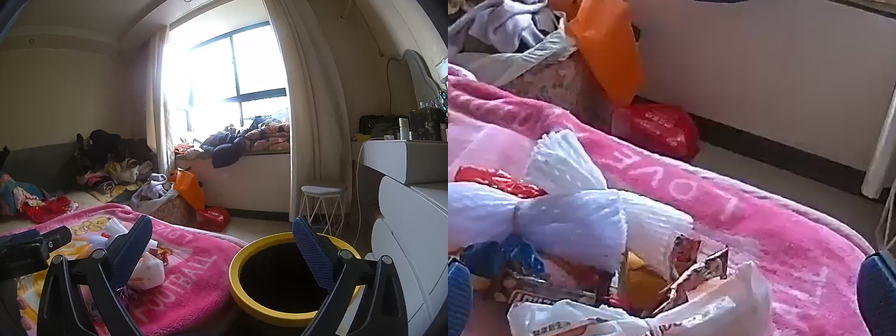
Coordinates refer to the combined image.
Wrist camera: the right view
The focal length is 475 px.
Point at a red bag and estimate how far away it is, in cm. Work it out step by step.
Pixel: (658, 125)
Endpoints: (612, 115), (699, 139)
Size in pixels = √((699 - 612)² + (139 - 115)²) = 90 px
True size ≈ 32.5 cm
Distance = focal length · true size / size in pixels = 475 · 32.5 / 90 = 171.5 cm
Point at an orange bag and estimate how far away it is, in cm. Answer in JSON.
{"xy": [605, 29], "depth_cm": 157.9}
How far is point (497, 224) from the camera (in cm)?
32.6
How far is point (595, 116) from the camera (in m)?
1.718
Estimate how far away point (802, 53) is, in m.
1.563
